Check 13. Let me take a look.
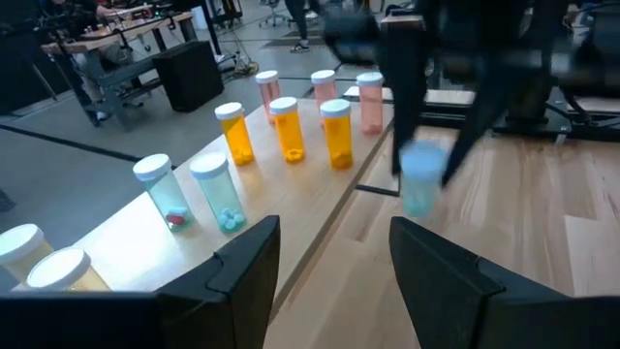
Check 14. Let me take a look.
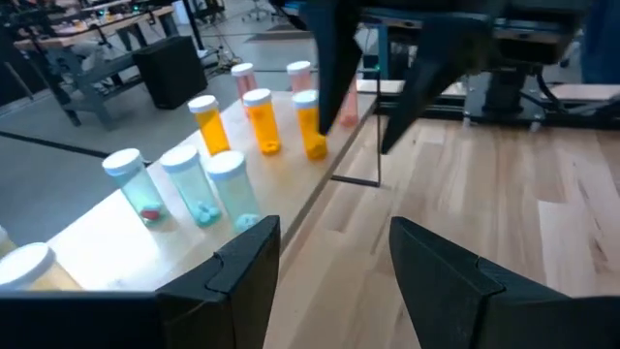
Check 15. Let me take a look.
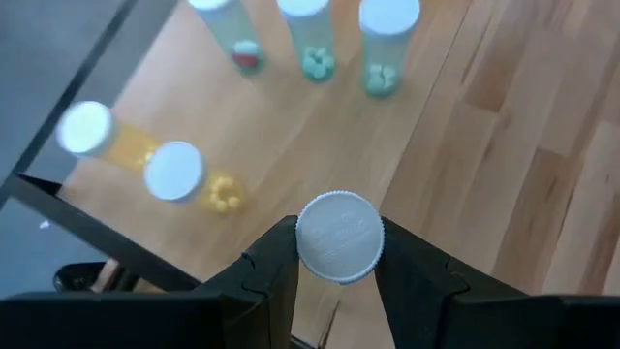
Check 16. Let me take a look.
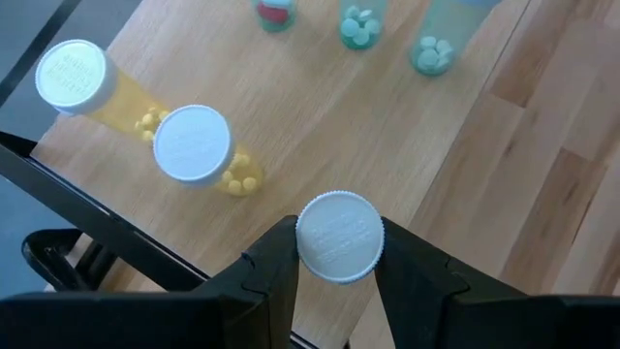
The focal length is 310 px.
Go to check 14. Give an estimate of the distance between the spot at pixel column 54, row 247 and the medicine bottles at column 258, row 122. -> Roughly 0.20 m.
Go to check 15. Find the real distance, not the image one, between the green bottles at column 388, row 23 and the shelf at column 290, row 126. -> Roughly 0.08 m.
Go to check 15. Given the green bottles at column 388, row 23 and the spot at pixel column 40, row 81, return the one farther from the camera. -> The spot at pixel column 40, row 81.
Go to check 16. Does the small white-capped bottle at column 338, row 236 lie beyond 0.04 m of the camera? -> Yes.
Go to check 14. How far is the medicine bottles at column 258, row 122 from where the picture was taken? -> Roughly 0.30 m.
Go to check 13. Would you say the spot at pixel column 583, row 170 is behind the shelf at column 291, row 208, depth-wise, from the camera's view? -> Yes.
